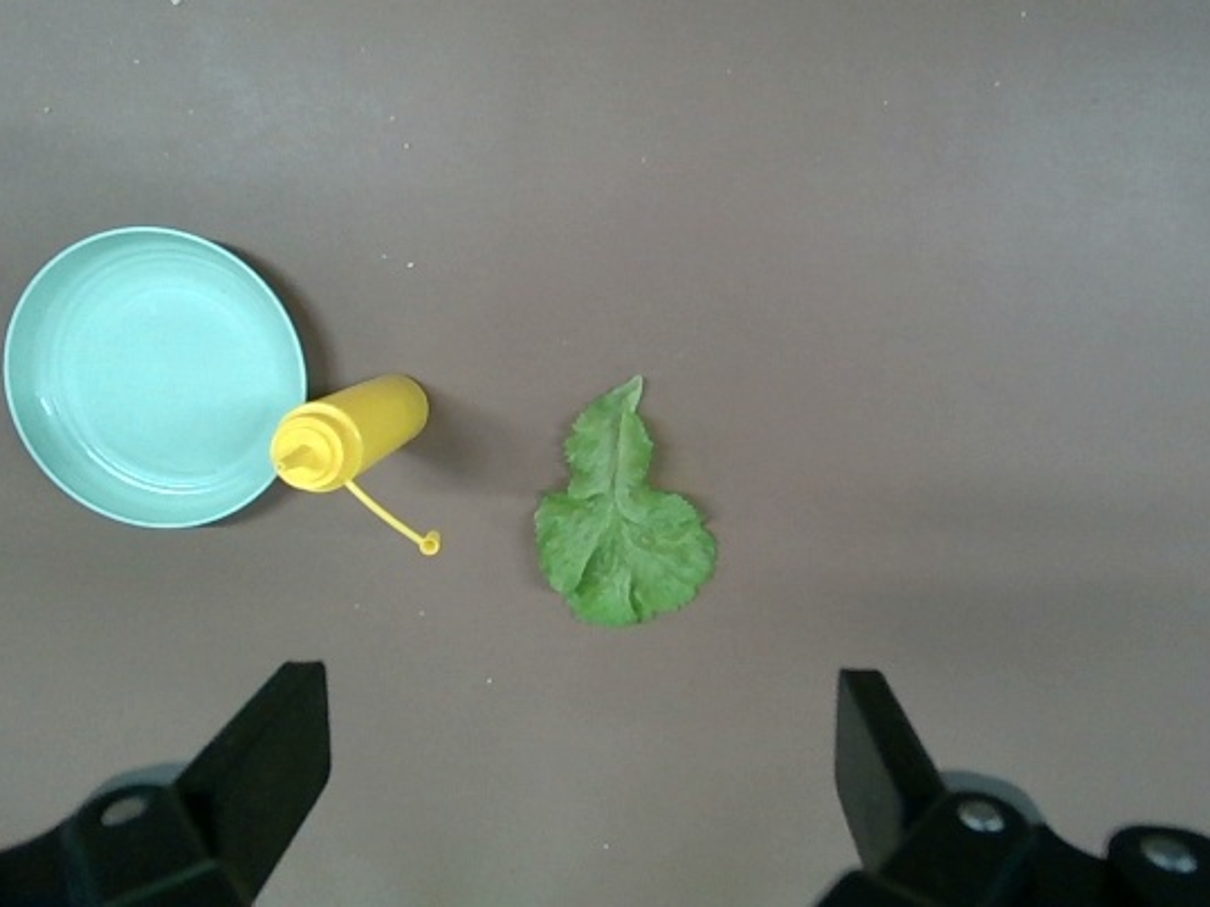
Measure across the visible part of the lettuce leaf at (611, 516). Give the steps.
Real span ~ 14.0 cm
Opposite edges: (573, 432), (655, 615)
Apparent span = sqrt((655 - 573)**2 + (615 - 432)**2) = 201 px
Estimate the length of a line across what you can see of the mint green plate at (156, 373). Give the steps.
Real span ~ 19.8 cm
Opposite edges: (96, 511), (205, 240)
Apparent span = sqrt((205 - 96)**2 + (511 - 240)**2) = 292 px
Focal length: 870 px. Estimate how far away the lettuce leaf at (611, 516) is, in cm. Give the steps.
Distance from the camera = focal length * real span / apparent span = 870 * 14.0 / 201 = 60.6 cm
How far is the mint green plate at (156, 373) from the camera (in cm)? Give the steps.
Distance from the camera = focal length * real span / apparent span = 870 * 19.8 / 292 = 59.0 cm
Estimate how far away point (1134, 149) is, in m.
0.562
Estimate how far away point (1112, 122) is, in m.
0.560
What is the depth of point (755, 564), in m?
0.601
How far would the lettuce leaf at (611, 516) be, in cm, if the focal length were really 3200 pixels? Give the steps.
Distance from the camera = focal length * real span / apparent span = 3200 * 14.0 / 201 = 222.9 cm
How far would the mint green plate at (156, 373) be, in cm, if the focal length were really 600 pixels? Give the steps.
Distance from the camera = focal length * real span / apparent span = 600 * 19.8 / 292 = 40.7 cm
